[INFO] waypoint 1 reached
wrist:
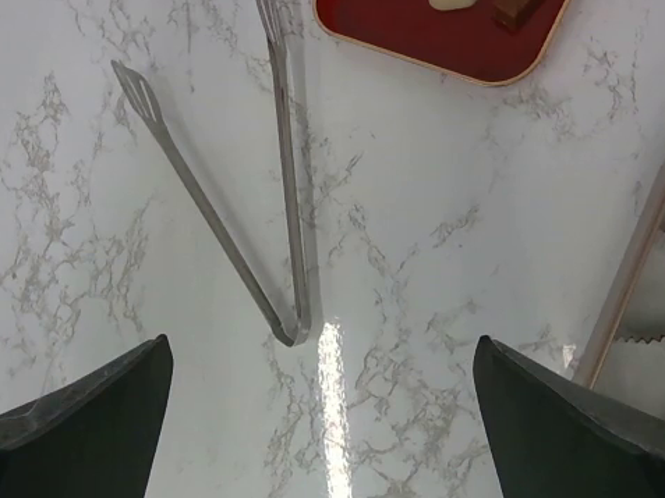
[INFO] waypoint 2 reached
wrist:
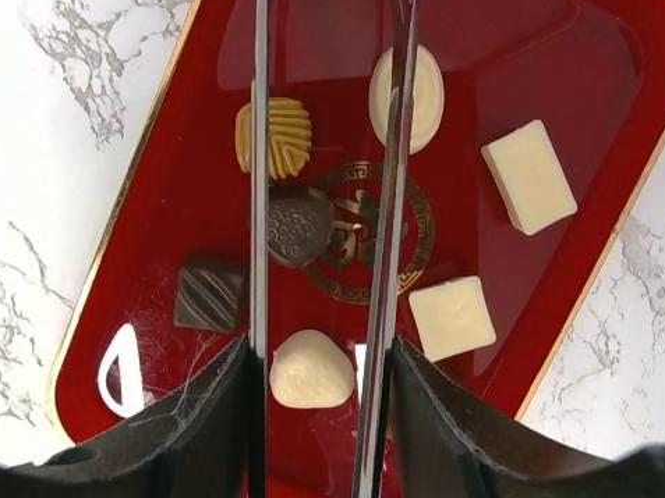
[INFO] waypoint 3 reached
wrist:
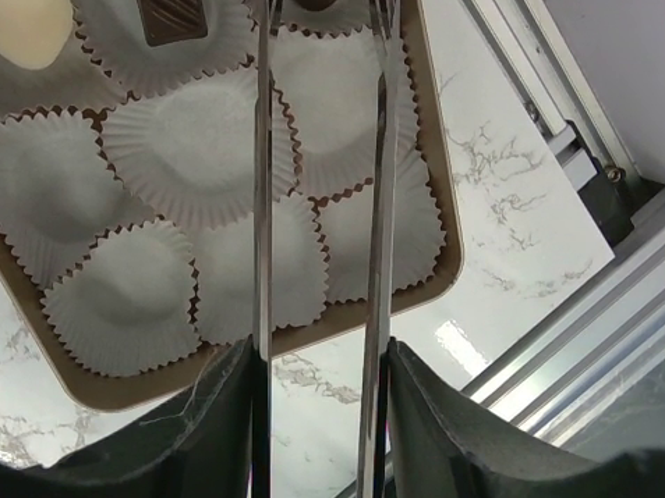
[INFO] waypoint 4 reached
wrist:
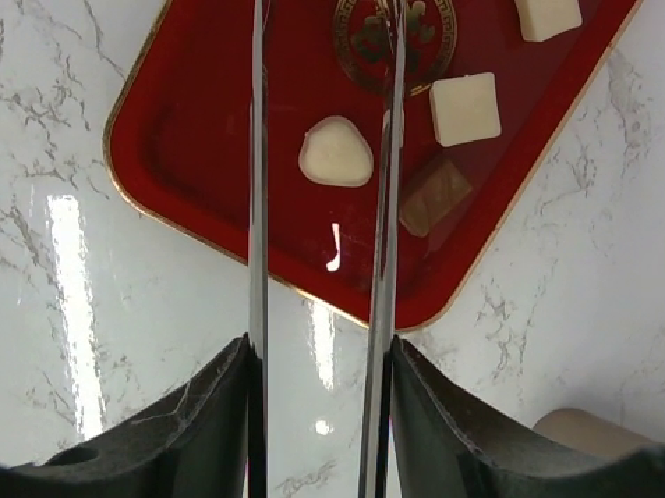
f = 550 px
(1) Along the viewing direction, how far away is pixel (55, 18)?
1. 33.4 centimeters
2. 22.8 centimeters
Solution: 2.
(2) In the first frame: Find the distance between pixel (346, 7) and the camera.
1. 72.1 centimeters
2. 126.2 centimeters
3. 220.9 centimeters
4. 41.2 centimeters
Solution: 4.
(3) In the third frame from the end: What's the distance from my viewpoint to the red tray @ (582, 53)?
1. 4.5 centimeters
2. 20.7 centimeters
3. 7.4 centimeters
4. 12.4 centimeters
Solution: 2.
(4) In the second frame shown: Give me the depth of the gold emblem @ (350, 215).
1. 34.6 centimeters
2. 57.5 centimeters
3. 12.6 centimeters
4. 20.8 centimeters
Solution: 4.
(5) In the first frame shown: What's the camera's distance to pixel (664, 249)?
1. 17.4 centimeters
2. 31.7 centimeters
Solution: 2.
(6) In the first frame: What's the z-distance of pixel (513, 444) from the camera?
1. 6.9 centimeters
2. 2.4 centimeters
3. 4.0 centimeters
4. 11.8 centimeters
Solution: 4.
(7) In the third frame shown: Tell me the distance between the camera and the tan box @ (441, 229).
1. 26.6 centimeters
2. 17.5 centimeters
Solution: 1.
